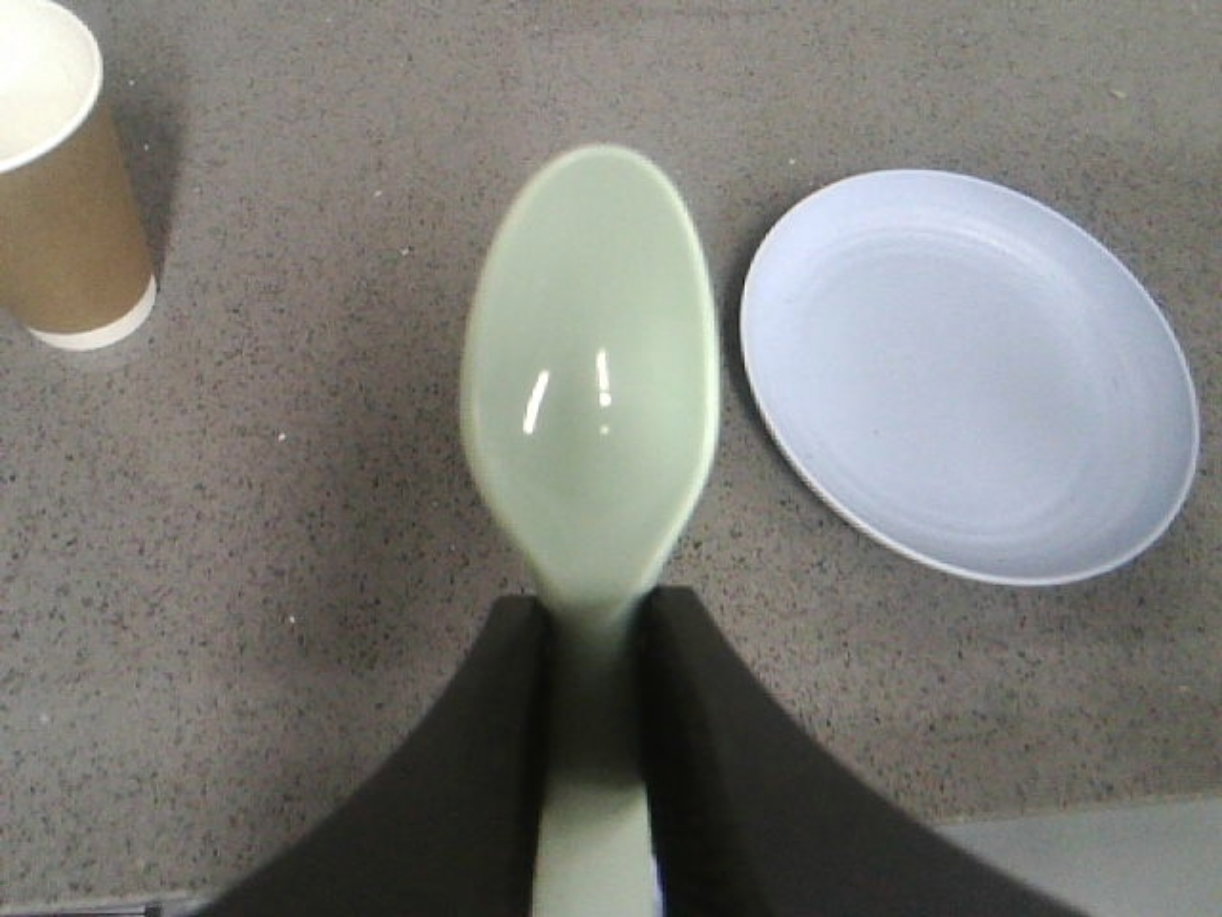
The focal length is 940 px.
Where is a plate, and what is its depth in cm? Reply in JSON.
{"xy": [965, 373], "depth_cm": 46.5}
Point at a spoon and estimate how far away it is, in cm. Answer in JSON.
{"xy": [592, 335], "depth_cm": 12.3}
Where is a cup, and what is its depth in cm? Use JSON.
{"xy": [79, 281], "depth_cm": 37.8}
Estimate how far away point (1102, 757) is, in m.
0.394
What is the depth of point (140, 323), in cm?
42.9
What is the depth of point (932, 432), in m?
0.449
